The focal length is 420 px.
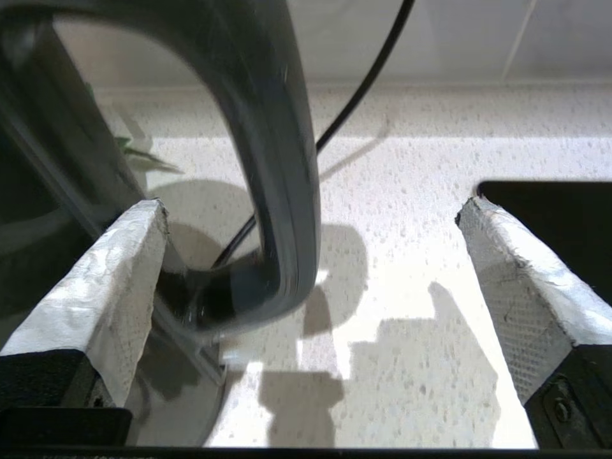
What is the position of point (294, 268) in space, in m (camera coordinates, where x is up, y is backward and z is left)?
(-0.013, -0.133, 0.004)

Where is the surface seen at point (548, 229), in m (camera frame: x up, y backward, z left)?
(0.000, -0.287, -0.162)

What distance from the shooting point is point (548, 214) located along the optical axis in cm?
29.4

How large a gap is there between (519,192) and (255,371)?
223 millimetres

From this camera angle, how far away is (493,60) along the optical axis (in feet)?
1.005

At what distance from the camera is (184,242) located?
0.949 ft

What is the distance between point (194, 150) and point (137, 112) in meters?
0.080

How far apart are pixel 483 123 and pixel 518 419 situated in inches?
8.53

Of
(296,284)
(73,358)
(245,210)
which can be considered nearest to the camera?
(73,358)

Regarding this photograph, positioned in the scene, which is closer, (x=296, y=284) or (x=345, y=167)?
(x=296, y=284)

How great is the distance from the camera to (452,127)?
1.103 ft

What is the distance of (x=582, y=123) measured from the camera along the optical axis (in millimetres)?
332

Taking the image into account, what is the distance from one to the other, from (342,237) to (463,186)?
0.330 feet

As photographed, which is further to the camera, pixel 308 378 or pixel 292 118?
pixel 308 378

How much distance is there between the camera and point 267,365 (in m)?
0.239

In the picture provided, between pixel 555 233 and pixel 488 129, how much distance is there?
99mm

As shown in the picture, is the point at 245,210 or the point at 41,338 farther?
the point at 245,210

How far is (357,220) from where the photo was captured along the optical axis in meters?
0.298

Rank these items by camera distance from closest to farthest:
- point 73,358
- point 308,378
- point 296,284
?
point 73,358
point 296,284
point 308,378

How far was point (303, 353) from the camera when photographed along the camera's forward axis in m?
0.242

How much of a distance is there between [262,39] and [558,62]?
307 mm

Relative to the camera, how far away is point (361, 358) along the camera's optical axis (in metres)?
0.240

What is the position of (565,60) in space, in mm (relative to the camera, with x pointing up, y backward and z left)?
(120, -306, -184)
